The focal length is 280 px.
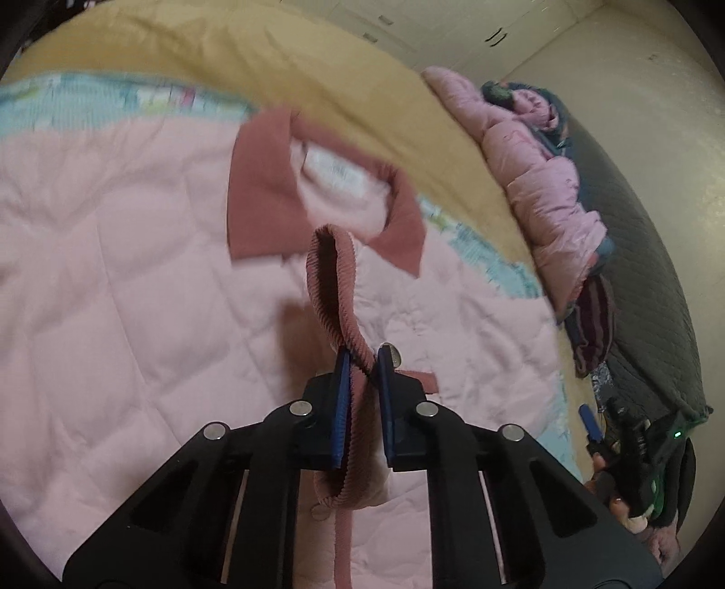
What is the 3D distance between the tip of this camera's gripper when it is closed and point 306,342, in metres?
0.070

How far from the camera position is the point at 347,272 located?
0.128m

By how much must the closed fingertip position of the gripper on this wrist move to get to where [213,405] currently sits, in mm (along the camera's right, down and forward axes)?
(-87, 34, 6)

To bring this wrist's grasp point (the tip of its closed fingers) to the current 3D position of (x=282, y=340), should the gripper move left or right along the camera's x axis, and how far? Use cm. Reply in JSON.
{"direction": "left", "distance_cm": 5.3}

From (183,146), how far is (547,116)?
1.430 metres

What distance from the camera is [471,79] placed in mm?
1874

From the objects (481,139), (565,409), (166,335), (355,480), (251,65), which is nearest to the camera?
(355,480)

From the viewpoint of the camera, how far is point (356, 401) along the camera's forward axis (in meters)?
0.107

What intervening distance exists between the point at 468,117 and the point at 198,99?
3.670 feet

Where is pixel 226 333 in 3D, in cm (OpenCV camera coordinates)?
(-8.5, 2.8, 15.8)

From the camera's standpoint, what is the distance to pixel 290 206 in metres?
0.214

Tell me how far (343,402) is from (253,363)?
9.9cm

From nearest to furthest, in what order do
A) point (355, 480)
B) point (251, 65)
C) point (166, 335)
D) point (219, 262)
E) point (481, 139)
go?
point (355, 480) < point (166, 335) < point (219, 262) < point (251, 65) < point (481, 139)

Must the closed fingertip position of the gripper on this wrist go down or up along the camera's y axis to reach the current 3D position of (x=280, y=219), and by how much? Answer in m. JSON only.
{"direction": "up", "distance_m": 0.088}

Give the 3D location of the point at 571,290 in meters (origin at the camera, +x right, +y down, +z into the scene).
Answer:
(0.555, 0.005, 0.592)

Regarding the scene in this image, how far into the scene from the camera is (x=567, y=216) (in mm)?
648

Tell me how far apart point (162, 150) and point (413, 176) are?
38.8 centimetres

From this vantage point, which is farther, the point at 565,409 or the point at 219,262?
the point at 565,409

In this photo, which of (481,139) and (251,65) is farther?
(481,139)

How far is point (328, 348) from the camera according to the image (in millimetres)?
198

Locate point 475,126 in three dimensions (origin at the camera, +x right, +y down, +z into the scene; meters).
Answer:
(0.485, -0.693, 0.980)

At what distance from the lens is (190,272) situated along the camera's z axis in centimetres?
15.7

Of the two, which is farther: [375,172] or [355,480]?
[375,172]

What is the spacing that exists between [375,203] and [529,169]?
77.3cm

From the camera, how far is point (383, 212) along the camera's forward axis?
0.314 m

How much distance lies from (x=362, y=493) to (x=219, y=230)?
0.185 metres

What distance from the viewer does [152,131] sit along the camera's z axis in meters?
0.158
